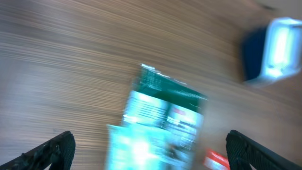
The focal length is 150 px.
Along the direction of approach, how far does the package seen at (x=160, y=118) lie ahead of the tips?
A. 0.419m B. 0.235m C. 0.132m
C. 0.132m
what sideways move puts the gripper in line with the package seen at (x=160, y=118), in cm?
Right by 1.5cm
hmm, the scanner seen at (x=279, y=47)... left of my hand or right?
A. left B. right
B. right
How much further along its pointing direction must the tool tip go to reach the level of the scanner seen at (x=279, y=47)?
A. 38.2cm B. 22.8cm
B. 22.8cm
